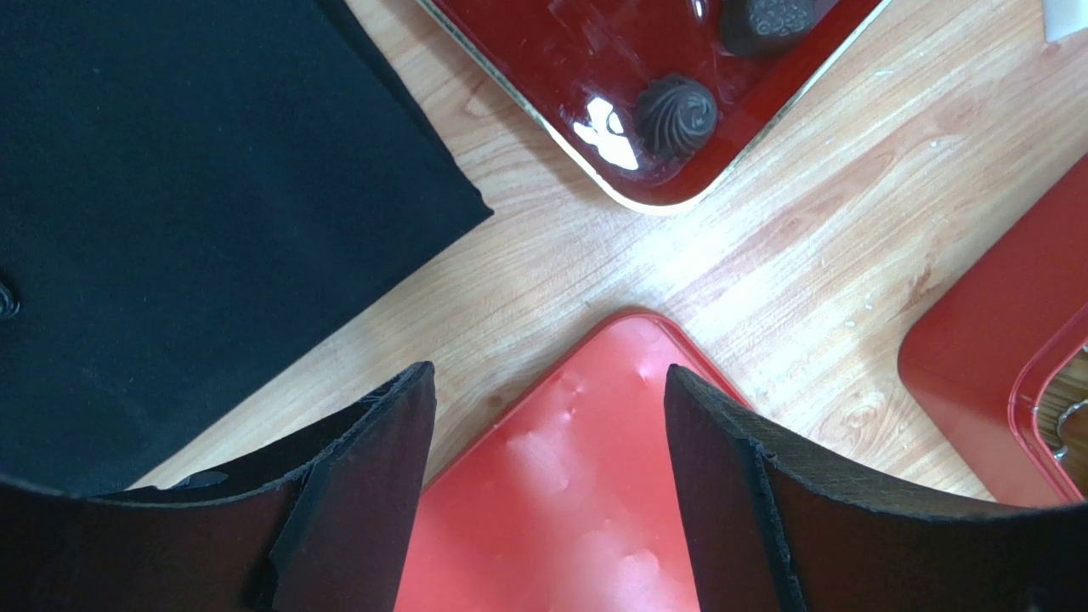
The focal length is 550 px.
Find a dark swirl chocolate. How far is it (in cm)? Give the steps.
Position in the image: (674, 107)
Opposite edges: (645, 146), (704, 87)
Size in the image = √((704 - 645)² + (146 - 87)²) = 83 px
Real size ≈ 2.8 cm
Depth = focal length × real size / size in the image = 550 × 2.8 / 83 = 18.6 cm
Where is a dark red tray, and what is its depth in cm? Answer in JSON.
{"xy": [575, 53], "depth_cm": 19.4}
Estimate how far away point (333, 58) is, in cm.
17.1
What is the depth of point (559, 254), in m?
0.211
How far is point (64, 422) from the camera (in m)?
0.181
